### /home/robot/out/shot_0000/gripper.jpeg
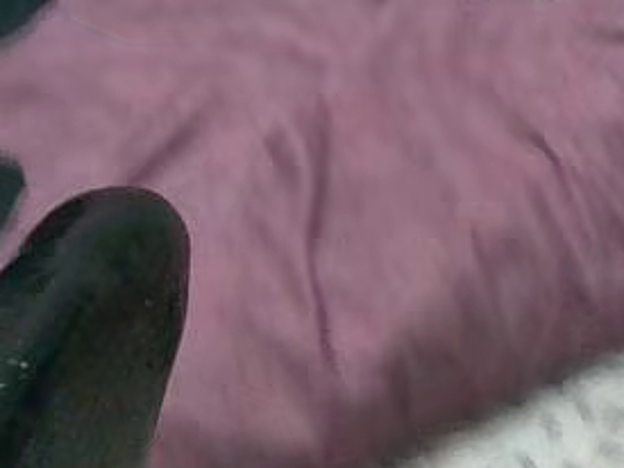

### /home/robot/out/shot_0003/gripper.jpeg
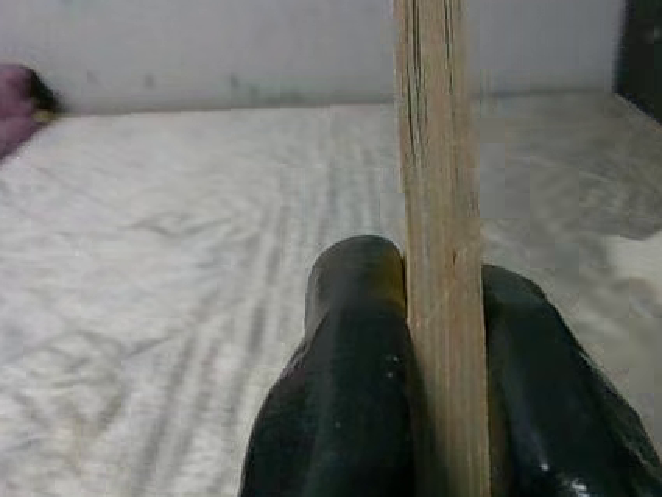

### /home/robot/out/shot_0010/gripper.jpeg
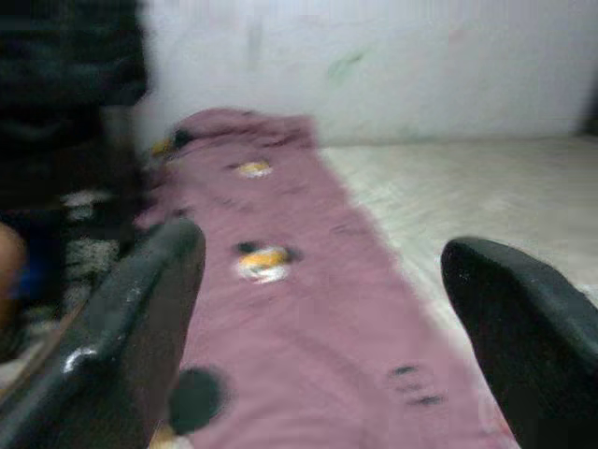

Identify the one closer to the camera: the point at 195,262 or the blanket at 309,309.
Looks like the point at 195,262.
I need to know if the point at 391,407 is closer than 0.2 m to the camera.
nope
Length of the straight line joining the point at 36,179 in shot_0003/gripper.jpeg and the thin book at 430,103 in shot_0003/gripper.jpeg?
That's roughly 1.201 m.
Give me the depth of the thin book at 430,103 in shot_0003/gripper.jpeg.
Looks like 0.081 m.
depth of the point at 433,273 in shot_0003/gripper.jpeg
0.072 m.
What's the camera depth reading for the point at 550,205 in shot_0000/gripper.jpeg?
The depth is 0.304 m.
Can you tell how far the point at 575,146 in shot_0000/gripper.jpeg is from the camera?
Close to 0.321 m.
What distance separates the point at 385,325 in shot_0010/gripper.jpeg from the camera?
0.589 m from the camera.
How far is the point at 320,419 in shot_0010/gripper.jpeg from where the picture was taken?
About 0.450 m.
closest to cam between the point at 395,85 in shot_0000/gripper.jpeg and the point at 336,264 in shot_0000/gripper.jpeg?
The point at 336,264 in shot_0000/gripper.jpeg is closer.
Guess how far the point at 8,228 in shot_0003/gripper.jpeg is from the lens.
The point at 8,228 in shot_0003/gripper.jpeg sits about 0.995 m away.
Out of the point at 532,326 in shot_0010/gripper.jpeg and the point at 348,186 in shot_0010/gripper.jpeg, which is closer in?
I'd say the point at 532,326 in shot_0010/gripper.jpeg.
